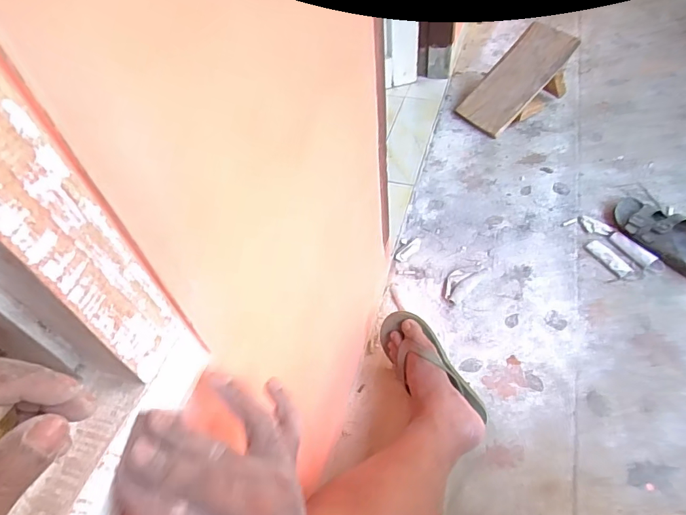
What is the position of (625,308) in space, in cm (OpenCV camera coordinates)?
(57.0, 10.4, 92.0)

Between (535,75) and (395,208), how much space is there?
56.7cm

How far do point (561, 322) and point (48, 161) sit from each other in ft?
3.054

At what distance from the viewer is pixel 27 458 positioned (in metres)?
0.187

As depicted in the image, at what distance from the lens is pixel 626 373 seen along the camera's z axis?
2.695 ft

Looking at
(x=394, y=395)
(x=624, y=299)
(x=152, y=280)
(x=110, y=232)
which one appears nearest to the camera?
(x=110, y=232)

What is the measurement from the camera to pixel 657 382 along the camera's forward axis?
2.610ft

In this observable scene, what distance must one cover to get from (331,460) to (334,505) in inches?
11.02

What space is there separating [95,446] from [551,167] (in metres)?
1.218

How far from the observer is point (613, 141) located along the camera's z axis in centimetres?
124.3

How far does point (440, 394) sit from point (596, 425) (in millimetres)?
287

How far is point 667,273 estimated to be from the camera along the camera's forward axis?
956 mm

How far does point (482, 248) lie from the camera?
41.52 inches

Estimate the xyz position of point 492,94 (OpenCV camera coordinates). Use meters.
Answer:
(0.431, -0.469, 1.313)

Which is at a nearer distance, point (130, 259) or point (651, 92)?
point (130, 259)

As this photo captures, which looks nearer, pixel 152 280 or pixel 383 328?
pixel 152 280

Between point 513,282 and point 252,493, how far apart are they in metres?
0.832

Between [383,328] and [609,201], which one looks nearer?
[383,328]

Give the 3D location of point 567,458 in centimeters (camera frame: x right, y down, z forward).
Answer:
(37.8, 33.9, 76.6)

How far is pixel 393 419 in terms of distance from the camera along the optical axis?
784 millimetres

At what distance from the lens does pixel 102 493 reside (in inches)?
10.15

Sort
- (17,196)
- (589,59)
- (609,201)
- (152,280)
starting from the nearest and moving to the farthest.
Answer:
(17,196) → (152,280) → (609,201) → (589,59)

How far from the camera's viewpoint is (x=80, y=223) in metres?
0.210
